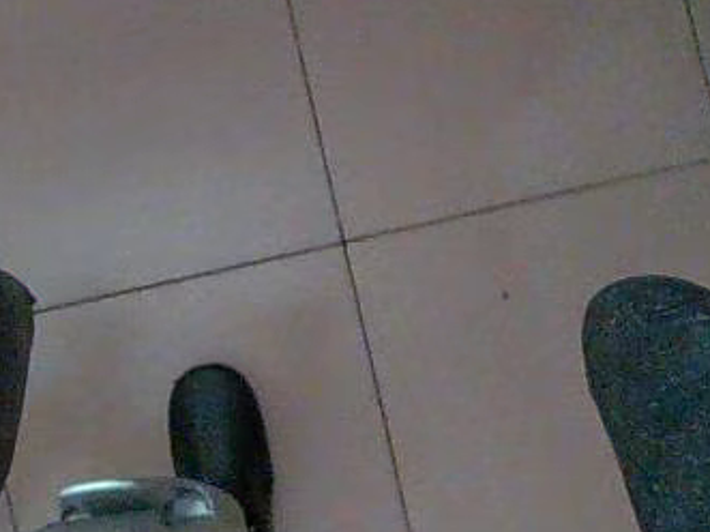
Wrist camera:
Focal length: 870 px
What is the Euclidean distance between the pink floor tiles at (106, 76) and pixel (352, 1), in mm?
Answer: 199
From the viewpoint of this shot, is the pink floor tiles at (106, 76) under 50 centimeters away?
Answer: no
